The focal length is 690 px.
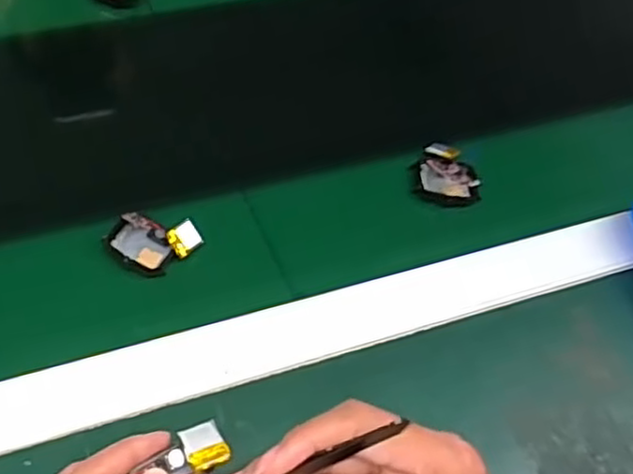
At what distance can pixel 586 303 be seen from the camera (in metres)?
0.500

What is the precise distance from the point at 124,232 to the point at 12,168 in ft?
1.621

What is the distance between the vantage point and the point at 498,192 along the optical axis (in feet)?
1.798

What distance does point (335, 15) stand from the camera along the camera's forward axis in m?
0.783

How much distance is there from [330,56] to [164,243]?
0.435 meters

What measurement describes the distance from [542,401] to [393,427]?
0.582 ft

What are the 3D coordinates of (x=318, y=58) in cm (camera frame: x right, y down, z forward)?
(-0.4, -21.0, 81.6)

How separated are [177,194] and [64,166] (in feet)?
0.532

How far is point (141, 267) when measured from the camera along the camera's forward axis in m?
0.437

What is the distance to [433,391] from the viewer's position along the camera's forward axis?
1.459ft

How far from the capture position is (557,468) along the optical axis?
436 millimetres

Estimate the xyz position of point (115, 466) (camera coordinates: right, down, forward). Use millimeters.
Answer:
(-94, 106, 309)

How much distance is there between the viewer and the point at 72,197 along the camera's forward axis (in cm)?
89.7

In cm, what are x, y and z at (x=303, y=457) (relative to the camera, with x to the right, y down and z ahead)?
(-0.9, 9.5, 30.6)

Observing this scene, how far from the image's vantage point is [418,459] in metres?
0.314

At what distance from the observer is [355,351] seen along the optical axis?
441mm
